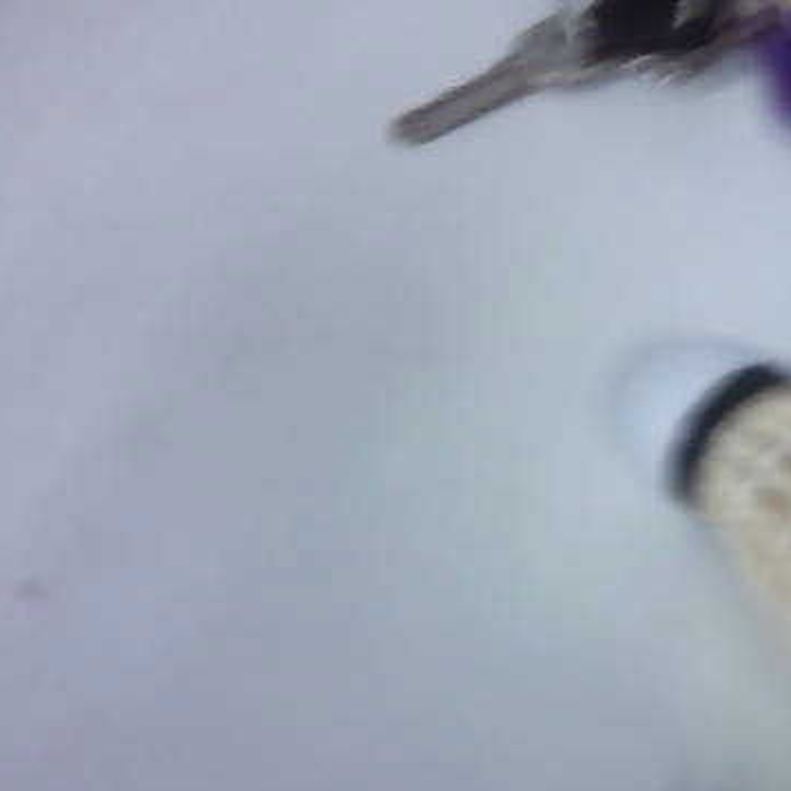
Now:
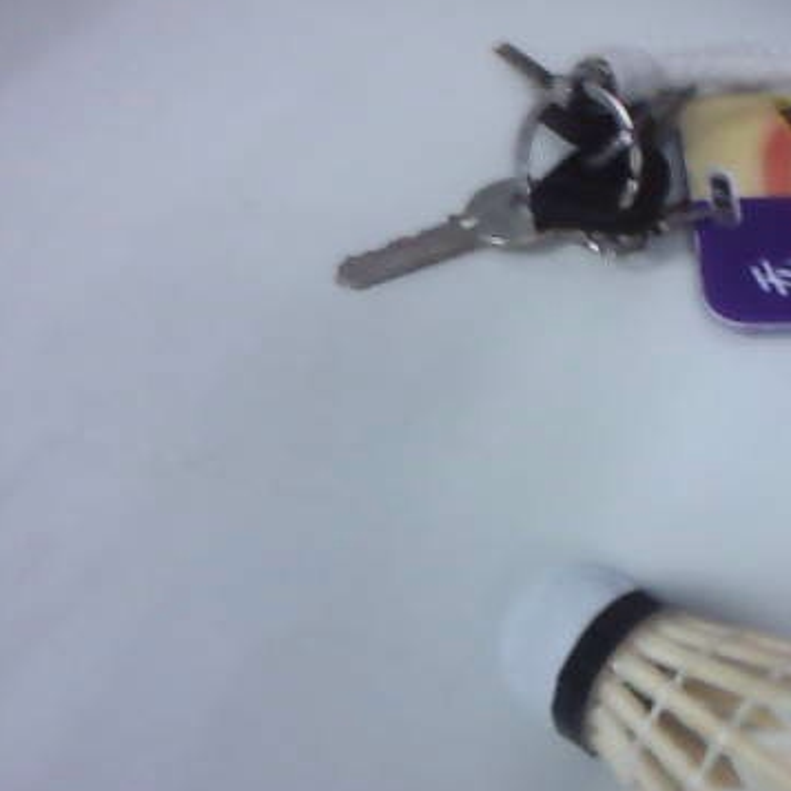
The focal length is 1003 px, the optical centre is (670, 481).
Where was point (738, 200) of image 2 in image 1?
[790, 11]
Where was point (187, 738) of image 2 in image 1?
[331, 587]
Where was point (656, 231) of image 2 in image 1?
[714, 48]
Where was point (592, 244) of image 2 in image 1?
[647, 74]
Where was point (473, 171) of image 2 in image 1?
[512, 15]
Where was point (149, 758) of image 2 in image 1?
[297, 609]
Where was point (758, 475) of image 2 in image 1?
out of view
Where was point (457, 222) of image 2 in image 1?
[507, 66]
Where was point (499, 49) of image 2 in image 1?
out of view
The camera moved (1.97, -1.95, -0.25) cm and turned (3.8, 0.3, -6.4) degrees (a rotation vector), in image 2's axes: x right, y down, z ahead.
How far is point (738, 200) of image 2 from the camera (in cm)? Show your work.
In image 1: (790, 11)
Lens distortion: small
With the camera's turn undone = (790, 11) rotated by (-3.8, -0.3, 6.4) degrees = (828, 105)
Disparity in y = 105 − 200 = -95 px
Pixels from centre = 105 − 481 = -376 px
Depth = (focal length × move down − pixels from centre × move ahead) ÷ disparity = (1003 × (-1.95) − (-376) × (-0.25)) ÷ (-95) = (-1955.85 − 94) ÷ (-95) = -2049.85 ÷ (-95) = 21.6 cm
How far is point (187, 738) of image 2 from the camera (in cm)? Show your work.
In image 1: (331, 587)
Lens distortion: small
With the camera's turn undone = (331, 587) rotated by (-3.8, -0.3, 6.4) degrees = (309, 616)
Disparity in x = 309 − 187 = 122 px
Pixels from centre = 309 − 670 = -361 px
Depth = (focal length × move right − pixels from centre × move ahead) ÷ disparity = (1003 × 1.97 − (-361) × (-0.25)) ÷ 122 = (1975.91 − 90.25) ÷ 122 = 1885.66 ÷ 122 = 15.5 cm
